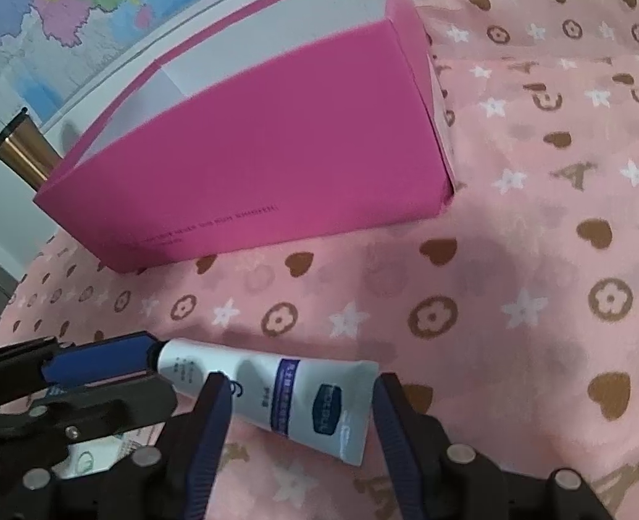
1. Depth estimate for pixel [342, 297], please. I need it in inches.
7.2 inches, roughly.
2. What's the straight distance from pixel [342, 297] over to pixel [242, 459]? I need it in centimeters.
About 8.9 centimeters.
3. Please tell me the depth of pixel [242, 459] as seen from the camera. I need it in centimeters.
The camera is 14.4 centimeters from pixel [242, 459].
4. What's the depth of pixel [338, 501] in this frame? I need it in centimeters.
Close to 11.7 centimeters.
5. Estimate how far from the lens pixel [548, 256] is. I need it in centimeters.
It's roughly 14.5 centimeters from the lens.
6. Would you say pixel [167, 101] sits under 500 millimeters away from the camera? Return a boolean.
true
